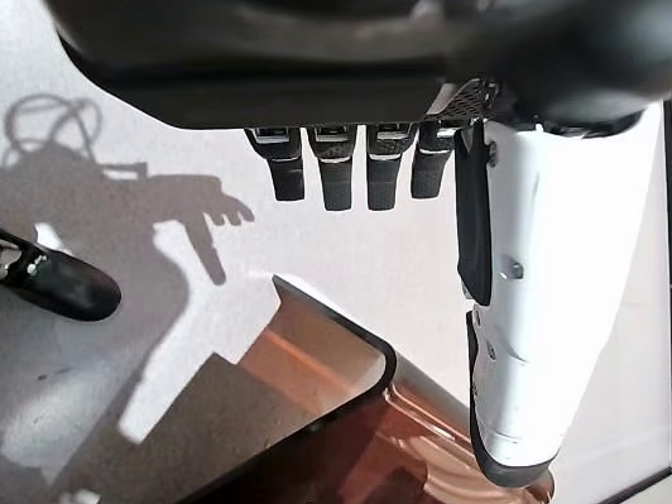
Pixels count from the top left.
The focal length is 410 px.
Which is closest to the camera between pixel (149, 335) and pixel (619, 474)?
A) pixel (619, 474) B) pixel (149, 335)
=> B
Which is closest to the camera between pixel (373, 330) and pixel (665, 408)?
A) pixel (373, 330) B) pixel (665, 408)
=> A
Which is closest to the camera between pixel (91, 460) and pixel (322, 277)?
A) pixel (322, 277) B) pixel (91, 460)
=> B
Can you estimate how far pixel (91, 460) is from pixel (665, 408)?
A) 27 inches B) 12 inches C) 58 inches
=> C
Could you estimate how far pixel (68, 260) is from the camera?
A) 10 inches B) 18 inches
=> B
